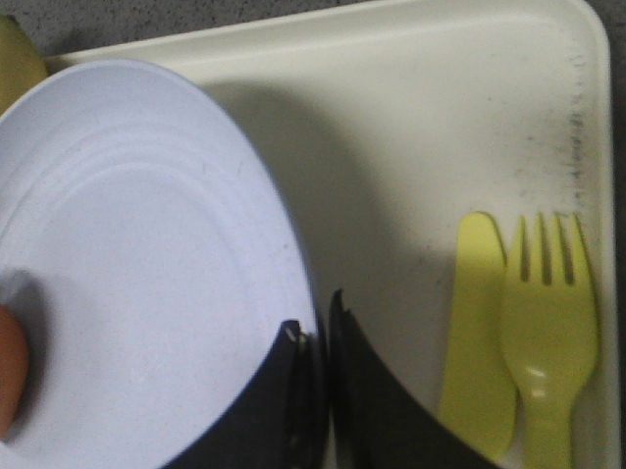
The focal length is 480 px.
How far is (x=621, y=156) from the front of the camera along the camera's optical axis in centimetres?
15.4

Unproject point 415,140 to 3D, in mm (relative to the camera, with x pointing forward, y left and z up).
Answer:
(179, -38, 35)

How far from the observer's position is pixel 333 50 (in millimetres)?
202

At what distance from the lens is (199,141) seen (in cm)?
16.1

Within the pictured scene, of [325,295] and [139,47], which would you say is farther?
[139,47]

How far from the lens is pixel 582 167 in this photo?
6.05 inches

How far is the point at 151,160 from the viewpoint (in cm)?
18.1

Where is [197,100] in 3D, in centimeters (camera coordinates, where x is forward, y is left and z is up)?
(15.0, 3.6, 4.2)

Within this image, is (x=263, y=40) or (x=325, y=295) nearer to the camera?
(x=325, y=295)

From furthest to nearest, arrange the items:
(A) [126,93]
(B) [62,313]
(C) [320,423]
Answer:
(B) [62,313], (A) [126,93], (C) [320,423]

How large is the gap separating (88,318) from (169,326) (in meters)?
0.044

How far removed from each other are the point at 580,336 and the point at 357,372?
0.084 meters

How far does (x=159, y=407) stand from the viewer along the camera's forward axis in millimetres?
171

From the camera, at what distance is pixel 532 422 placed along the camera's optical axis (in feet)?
0.461

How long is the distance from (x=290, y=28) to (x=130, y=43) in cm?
8.7

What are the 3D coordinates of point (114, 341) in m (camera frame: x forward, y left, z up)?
(0.187, 0.076, -0.041)

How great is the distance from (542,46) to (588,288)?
85mm

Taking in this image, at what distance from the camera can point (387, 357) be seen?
0.548 ft

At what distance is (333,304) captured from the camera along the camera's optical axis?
0.161 metres

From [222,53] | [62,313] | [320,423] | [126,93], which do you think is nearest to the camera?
[320,423]

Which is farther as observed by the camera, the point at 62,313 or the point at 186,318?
the point at 62,313

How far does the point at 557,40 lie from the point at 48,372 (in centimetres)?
23.1

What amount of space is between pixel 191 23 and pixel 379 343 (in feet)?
0.597
